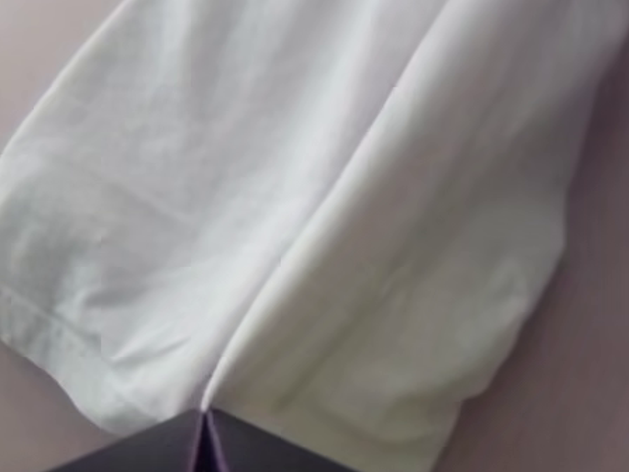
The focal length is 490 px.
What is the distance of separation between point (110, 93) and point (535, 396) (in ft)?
0.712

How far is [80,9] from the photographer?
20.6 cm

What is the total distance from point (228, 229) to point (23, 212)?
0.082 metres

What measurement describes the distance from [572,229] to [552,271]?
23 millimetres

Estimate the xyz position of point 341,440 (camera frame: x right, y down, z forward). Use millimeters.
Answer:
(12, 71, 160)

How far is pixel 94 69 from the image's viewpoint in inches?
7.29

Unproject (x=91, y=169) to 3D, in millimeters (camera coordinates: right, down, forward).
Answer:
(-87, -28, 177)

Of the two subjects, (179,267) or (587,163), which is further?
(587,163)

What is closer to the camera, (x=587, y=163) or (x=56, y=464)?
(x=56, y=464)

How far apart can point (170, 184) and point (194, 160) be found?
1.4 centimetres

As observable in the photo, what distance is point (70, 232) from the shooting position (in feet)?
0.551

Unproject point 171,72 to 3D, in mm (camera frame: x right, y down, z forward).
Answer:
(-57, -71, 192)

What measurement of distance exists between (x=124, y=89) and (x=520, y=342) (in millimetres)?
194

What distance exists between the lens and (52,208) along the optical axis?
16.8 centimetres

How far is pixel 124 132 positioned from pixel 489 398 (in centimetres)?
18.2

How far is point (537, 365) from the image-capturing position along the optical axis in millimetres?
183

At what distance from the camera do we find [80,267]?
0.549 ft

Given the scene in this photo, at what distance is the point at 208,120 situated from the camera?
191 mm

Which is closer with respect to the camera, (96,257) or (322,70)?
(96,257)

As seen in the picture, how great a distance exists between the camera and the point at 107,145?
0.181 meters

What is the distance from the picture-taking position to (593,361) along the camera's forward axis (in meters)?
0.185
